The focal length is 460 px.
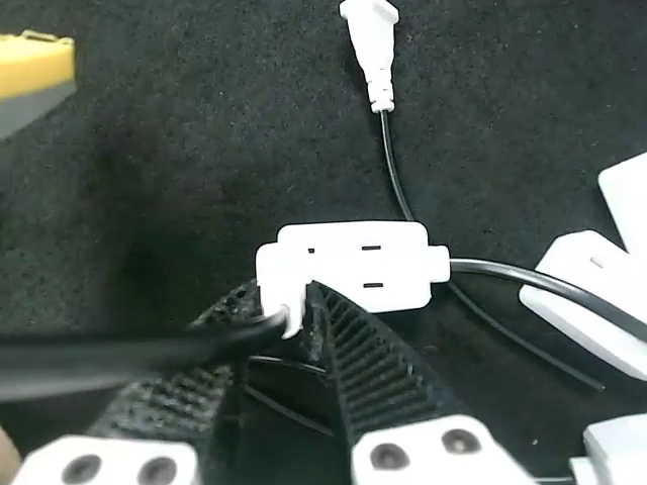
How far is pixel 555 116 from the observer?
169mm

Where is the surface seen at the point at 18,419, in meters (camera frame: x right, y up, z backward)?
(-0.110, -0.067, -0.168)

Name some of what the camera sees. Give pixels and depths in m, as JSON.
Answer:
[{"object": "outlet block", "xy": [354, 265], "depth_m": 0.138}, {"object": "held plug", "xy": [291, 315], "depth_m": 0.128}]

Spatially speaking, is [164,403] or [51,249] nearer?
[164,403]

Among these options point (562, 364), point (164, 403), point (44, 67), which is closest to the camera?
point (164, 403)

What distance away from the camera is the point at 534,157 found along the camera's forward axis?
16.8 cm

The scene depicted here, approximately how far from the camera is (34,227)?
6.95 inches

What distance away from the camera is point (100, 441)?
77mm

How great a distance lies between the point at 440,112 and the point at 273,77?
2.56 inches

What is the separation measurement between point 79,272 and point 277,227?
3.02 inches

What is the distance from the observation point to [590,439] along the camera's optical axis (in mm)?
152

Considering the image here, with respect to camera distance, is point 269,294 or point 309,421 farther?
point 309,421

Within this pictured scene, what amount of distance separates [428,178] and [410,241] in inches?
1.48

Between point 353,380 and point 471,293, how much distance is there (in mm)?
84

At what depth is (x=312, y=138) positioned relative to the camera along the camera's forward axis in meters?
0.174

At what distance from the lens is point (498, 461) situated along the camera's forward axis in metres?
0.074

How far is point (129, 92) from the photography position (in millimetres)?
181

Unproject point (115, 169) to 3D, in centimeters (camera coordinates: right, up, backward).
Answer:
(-7.8, 2.6, -17.7)
